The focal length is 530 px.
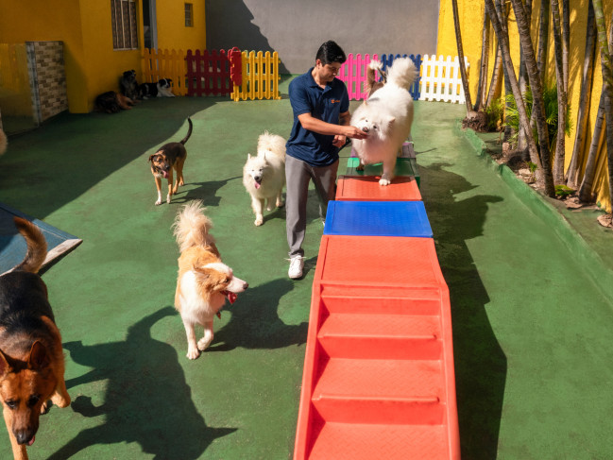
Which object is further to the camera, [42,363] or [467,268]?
[467,268]

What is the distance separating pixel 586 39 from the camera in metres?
6.95

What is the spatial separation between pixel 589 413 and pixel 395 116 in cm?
367

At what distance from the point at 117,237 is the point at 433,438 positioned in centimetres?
478

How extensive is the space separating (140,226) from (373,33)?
1700 centimetres

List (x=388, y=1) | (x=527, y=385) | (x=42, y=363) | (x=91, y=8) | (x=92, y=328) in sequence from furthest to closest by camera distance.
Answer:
(x=388, y=1) → (x=91, y=8) → (x=92, y=328) → (x=527, y=385) → (x=42, y=363)

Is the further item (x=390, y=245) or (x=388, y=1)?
(x=388, y=1)

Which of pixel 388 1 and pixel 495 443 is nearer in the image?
pixel 495 443

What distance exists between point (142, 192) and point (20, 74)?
22.1 feet

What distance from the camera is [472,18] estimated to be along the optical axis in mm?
14224

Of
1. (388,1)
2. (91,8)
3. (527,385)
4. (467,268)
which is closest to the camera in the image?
(527,385)

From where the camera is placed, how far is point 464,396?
12.3ft

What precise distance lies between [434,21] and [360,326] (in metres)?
19.9

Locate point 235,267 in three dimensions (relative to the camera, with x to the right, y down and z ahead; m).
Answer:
(-0.78, 0.42, 5.86)

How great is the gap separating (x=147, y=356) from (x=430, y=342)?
2.27 metres

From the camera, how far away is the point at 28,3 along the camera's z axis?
1226 cm

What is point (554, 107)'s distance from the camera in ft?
26.8

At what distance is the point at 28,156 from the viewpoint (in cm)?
999

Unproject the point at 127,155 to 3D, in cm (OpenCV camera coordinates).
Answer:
(-340, -142, 1018)

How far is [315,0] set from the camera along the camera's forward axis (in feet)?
69.2

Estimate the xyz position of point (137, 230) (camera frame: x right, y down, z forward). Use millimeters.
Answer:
(-2163, 0, 6866)

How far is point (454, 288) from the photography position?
523cm

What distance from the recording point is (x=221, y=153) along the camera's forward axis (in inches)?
407
